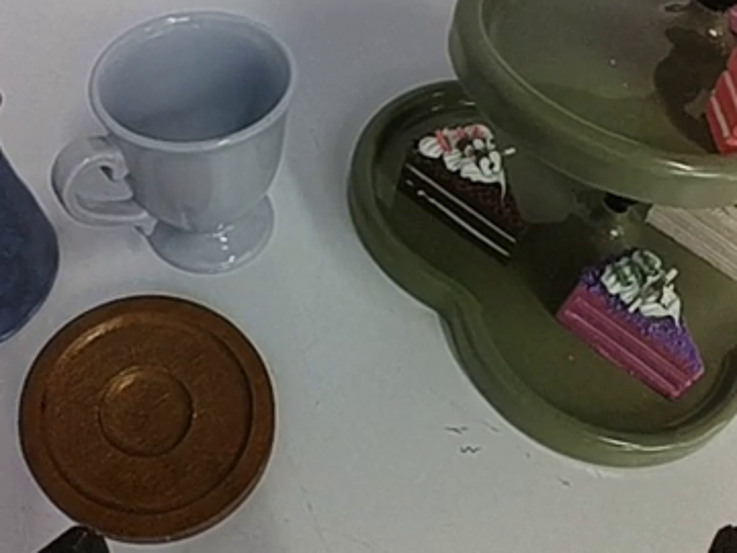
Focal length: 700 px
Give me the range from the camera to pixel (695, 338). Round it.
0.33 m
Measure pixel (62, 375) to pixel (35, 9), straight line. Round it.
0.30 m
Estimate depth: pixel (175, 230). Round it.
0.31 m
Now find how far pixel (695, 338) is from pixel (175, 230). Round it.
0.26 m
